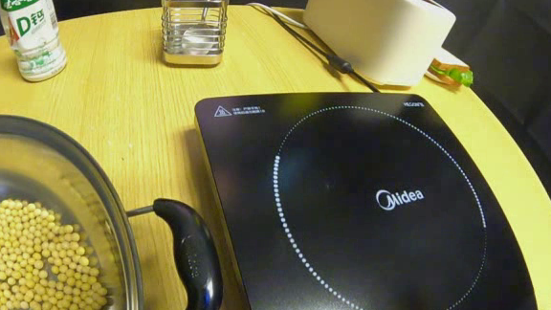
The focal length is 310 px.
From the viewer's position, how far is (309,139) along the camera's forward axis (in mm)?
234

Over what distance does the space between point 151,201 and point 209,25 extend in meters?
0.243

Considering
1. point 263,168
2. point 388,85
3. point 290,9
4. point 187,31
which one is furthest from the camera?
point 290,9

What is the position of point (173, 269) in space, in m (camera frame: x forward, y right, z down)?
(0.190, -0.069, 0.090)

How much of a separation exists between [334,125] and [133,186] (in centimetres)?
17.6

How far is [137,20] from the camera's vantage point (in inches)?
17.27

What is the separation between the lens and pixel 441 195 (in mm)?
227

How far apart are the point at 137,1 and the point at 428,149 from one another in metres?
0.580

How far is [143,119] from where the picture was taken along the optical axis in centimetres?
28.7

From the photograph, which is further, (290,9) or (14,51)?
(290,9)

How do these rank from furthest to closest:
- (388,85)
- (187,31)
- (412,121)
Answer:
(388,85) → (187,31) → (412,121)

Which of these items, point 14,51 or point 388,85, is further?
point 388,85

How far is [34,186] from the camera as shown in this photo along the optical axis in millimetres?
170

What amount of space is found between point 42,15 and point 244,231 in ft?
1.110

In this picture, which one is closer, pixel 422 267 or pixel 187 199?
pixel 422 267

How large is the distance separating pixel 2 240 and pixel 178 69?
0.293 m

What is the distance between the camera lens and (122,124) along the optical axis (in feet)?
0.906

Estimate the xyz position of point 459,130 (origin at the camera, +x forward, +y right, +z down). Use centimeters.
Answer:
(39.4, 27.5, -4.9)

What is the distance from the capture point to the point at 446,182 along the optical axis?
9.37 inches

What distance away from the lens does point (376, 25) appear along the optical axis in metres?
0.342

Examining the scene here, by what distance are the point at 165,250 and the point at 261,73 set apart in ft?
0.912

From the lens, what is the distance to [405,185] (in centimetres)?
22.5

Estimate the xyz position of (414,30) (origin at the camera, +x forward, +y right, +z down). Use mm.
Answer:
(320, 178, -175)
